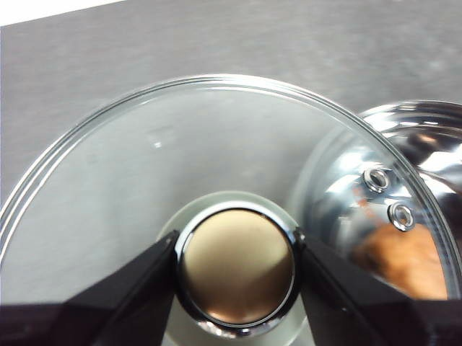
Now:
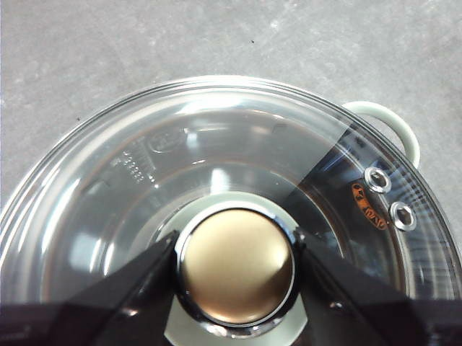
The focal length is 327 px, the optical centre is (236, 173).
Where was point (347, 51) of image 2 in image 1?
out of view
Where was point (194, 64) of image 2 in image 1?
[364, 86]
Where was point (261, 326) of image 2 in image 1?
moved
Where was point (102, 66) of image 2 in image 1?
[287, 76]
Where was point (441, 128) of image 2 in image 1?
out of view
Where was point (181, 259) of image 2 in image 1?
moved
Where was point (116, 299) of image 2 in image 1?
on the gripper
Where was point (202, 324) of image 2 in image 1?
moved
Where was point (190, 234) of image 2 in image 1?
moved
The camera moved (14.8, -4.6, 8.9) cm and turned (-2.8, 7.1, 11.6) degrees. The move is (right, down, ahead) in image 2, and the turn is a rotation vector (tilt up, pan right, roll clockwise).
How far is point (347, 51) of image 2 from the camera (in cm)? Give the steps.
Same point in image 1: out of view, so can't triangulate
Depth ≈ 42.0 cm
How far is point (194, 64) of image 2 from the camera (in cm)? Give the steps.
Same point in image 1: (364, 86)
Lens distortion: small
Without the rotation = (364, 86) rotated by (2.8, -7.1, -11.6) degrees = (300, 53)
Shift in x = 300 - 194 = 106 px
Pixels from centre = 300 - 236 = 64 px
Depth = (focal length * move right - pixels from centre * move ahead) / shift = (327 * 14.8 - 64 * 8.9) / 106 = (4839.6 - 569.6) / 106 = 4270 / 106 = 40.3 cm
